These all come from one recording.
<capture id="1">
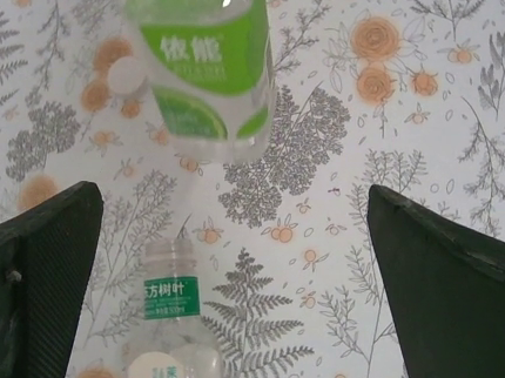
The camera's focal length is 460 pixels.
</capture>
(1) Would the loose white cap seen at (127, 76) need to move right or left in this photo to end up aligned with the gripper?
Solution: right
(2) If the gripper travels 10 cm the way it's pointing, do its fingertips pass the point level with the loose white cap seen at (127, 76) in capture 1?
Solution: No.
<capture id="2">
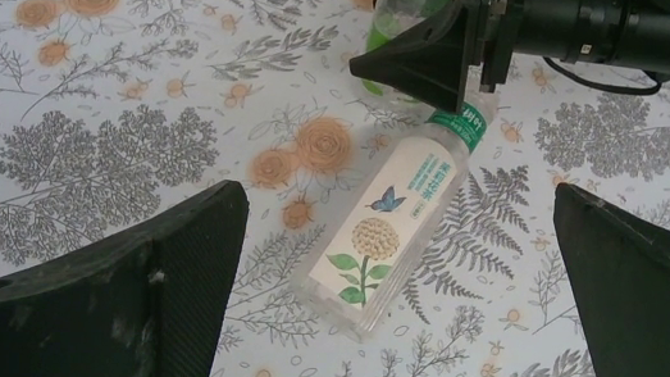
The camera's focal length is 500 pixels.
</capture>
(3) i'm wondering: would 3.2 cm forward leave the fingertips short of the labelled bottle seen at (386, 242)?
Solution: Yes.
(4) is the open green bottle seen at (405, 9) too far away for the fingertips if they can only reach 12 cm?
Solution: Yes.
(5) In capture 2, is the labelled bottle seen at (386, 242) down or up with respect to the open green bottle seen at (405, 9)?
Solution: down
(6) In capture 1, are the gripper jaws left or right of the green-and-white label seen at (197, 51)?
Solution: right
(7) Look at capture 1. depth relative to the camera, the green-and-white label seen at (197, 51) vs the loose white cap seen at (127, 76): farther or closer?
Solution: closer
